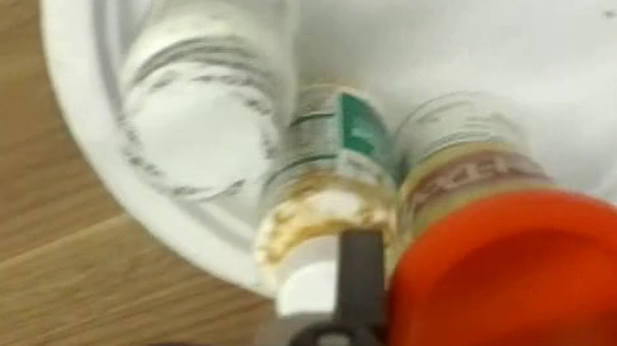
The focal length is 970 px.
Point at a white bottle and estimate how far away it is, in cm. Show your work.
Position in the image: (210, 61)
Opposite edges: (120, 75), (296, 71)
Apparent size = sqrt((296 - 120)**2 + (75 - 71)**2) = 176 px
Physical size ~ 4.4 cm
Depth = focal length * physical size / apparent size = 970 * 4.4 / 176 = 24.2 cm
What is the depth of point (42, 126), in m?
0.330
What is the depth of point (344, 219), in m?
0.254
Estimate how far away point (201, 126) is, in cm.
23.5
